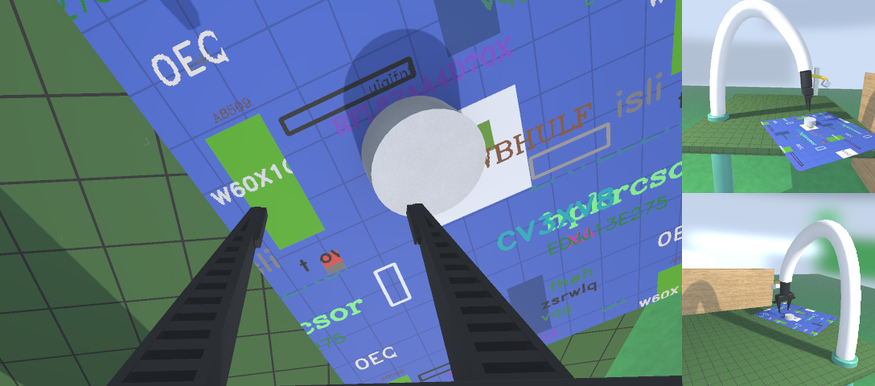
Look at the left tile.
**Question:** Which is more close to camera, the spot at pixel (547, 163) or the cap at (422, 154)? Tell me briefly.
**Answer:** It's the cap at (422, 154).

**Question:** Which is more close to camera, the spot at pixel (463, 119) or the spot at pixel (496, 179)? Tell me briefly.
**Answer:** It's the spot at pixel (463, 119).

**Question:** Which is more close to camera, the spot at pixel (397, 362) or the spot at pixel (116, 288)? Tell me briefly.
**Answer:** It's the spot at pixel (116, 288).

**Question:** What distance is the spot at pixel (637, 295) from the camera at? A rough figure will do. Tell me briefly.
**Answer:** Maybe 25cm.

